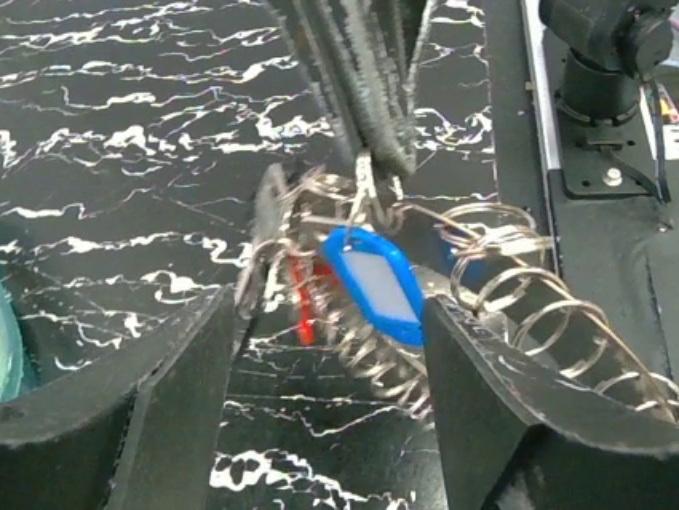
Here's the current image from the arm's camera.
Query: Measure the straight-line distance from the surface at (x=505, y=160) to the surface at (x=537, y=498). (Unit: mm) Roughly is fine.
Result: 490
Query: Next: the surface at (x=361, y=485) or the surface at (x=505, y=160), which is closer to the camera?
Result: surface at (x=361, y=485)
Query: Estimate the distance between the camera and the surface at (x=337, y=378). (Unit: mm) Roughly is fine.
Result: 445
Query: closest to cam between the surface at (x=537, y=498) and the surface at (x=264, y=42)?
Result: surface at (x=537, y=498)
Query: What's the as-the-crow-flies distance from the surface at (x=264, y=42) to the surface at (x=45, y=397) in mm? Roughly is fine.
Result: 618
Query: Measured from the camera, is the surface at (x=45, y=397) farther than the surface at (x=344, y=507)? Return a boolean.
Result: False
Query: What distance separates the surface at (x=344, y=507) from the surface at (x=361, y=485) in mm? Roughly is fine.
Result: 18
